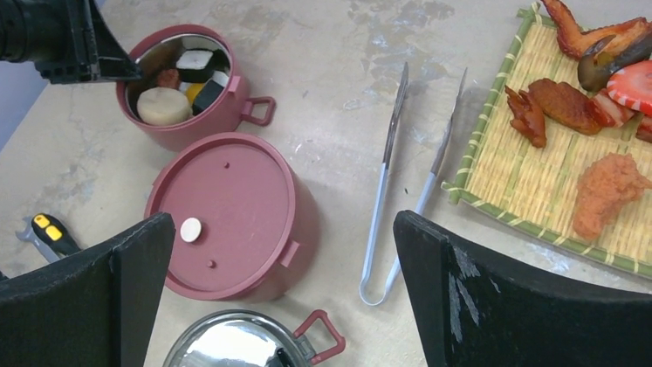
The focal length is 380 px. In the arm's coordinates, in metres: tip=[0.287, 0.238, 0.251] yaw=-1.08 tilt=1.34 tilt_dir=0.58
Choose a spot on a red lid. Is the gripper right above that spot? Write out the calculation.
Red lid: pixel (223, 185)
Going straight down, the gripper lands at: (377, 311)
Gap right in the image ≈ -0.110 m
Gap up in the image ≈ 0.098 m
Image right, in the arm's axes = (cos(yaw), sin(yaw)) = (cos(-1.08), sin(-1.08)) = (0.471, -0.882)
Image up, in the arm's axes = (-sin(yaw), cos(yaw)) = (0.882, 0.471)
Move = gap right × image right + gap up × image up = -0.110 × (0.471, -0.882) + 0.098 × (0.882, 0.471) = (0.035, 0.143) m
New position = tip + move = (0.287, 0.238) + (0.035, 0.143) = (0.322, 0.381) m
Distance to move = √(0.035² + 0.143²) = 0.147 m
Lined up (within 0.02 m)? 0.147 ≥ 0.02, so no
